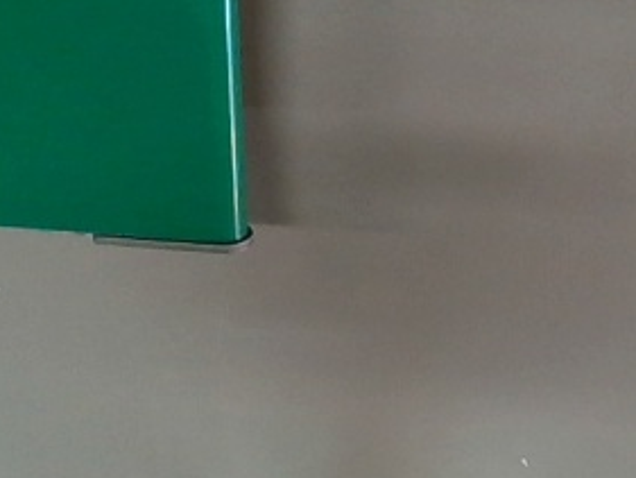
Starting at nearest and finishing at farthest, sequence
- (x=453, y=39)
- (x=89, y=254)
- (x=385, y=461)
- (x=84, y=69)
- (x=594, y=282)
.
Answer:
1. (x=84, y=69)
2. (x=453, y=39)
3. (x=594, y=282)
4. (x=89, y=254)
5. (x=385, y=461)

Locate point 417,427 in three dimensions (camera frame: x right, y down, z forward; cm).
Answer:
(6.9, 12.8, 59.5)

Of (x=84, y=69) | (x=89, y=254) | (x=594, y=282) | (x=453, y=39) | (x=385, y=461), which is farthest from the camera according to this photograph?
(x=385, y=461)

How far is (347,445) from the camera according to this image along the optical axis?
2.009 ft

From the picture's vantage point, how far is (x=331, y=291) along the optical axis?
0.55 m

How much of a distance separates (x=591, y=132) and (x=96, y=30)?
265 millimetres

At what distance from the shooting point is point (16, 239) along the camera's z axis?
0.57m

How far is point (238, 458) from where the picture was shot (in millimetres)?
635

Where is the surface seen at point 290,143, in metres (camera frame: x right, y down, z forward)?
(-0.015, -0.055, 0.511)

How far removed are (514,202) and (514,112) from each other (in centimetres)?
5.6

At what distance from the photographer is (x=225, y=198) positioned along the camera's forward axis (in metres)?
0.46

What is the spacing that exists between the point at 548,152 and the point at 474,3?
0.311 feet

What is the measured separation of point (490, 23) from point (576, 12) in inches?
1.79

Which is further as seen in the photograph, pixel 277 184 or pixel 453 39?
pixel 277 184

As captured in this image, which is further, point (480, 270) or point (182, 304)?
point (182, 304)

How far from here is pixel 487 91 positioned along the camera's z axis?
47.6cm

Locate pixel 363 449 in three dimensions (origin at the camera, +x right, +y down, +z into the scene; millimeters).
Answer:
(32, 147, 612)

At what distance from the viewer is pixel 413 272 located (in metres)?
0.54

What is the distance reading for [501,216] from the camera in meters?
0.51

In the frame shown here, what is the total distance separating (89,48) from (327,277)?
0.662 feet

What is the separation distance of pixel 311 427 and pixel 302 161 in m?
0.20

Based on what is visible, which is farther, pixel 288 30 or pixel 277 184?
pixel 277 184

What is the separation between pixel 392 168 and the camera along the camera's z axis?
507 millimetres
